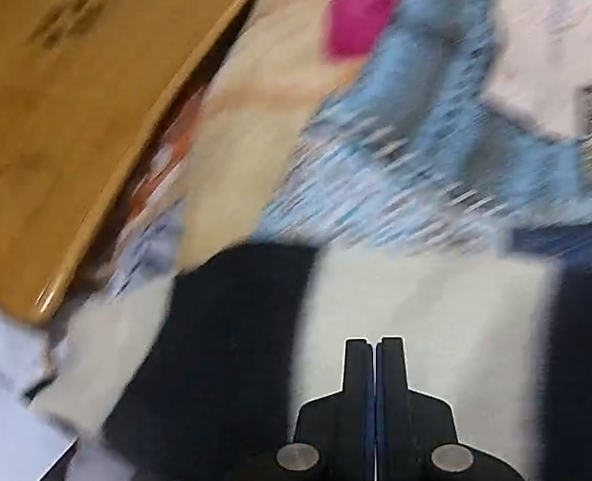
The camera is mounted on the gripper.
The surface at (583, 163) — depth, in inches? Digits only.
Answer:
13.3
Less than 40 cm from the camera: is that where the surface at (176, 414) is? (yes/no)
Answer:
Yes.
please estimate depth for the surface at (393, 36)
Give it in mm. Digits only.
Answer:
363
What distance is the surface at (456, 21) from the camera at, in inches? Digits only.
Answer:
14.8
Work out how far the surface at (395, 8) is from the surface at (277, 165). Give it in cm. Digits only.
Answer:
18.0
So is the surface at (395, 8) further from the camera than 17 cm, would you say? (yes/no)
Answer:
Yes.
